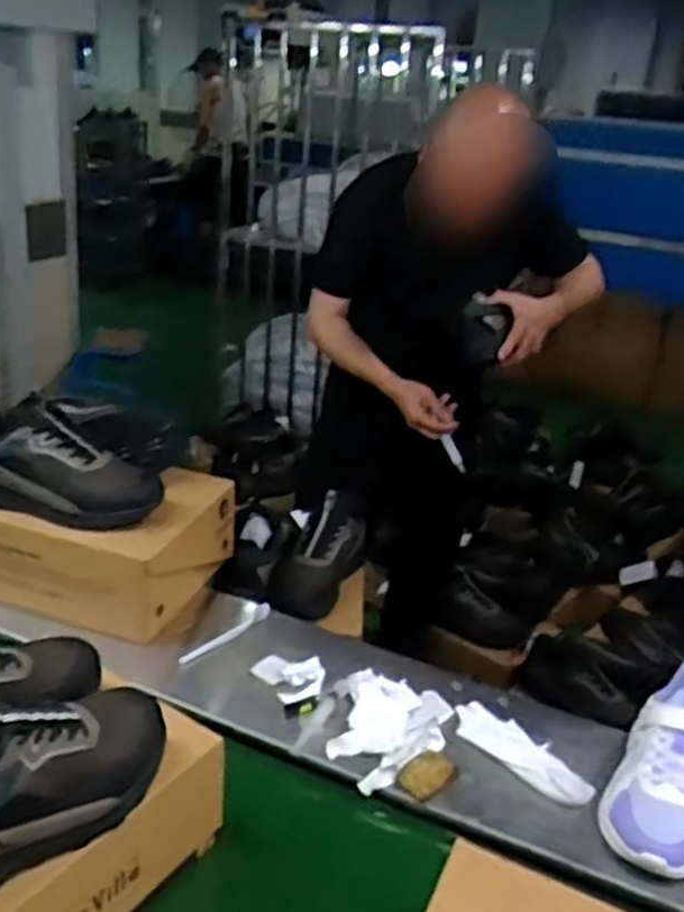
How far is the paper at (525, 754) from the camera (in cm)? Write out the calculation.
Endpoints: (456, 707), (590, 801)
Physical span ≈ 19.0 cm
Apparent span = √((590 − 456)² + (801 − 707)²) = 164 px
Focal length ≈ 880 px
Distance = focal length × physical span ÷ apparent span = 880 × 19.0 ÷ 164 = 102.0 cm
